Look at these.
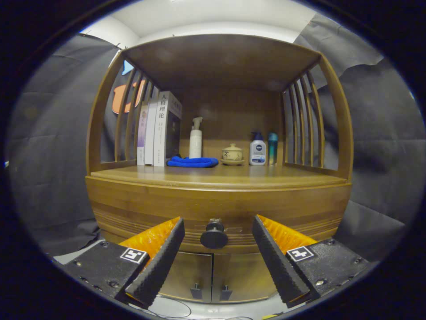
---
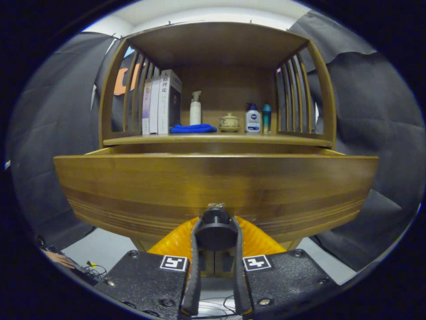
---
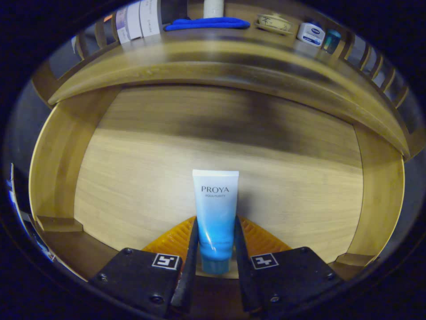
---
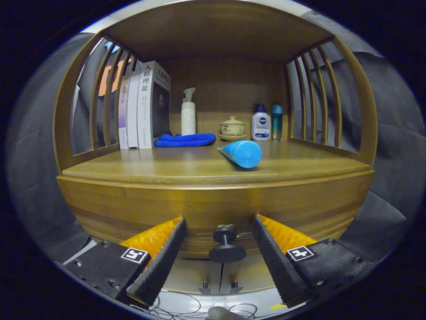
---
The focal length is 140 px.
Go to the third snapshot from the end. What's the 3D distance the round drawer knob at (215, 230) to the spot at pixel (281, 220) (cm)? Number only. 8.4
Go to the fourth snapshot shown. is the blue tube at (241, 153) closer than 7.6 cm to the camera no
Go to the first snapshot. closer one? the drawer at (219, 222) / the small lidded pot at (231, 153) drawer
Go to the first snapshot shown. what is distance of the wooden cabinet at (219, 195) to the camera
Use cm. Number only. 19.1
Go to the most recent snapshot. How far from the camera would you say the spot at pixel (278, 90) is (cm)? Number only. 41.8
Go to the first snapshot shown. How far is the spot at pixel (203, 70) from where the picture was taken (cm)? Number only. 42.6
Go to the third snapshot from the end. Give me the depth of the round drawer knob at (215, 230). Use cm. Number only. 9.6
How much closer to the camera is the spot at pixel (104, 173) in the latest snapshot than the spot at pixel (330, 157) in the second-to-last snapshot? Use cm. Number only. 3.0
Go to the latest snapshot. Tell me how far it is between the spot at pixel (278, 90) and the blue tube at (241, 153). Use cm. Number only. 44.6
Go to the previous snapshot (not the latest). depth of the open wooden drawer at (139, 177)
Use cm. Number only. 15.6
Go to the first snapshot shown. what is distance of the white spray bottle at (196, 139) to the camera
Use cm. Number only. 55.6
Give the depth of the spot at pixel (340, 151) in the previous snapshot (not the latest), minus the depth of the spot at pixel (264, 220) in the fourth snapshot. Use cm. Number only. 4.3
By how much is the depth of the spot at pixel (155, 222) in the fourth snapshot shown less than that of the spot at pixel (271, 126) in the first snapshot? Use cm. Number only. 47.0
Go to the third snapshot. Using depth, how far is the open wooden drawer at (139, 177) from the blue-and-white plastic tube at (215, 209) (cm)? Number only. 10.3
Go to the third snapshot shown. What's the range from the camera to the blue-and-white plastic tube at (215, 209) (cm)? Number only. 11.2
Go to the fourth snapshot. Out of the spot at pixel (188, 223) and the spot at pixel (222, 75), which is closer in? spot at pixel (188, 223)
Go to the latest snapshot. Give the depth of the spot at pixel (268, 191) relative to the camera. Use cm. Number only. 12.3
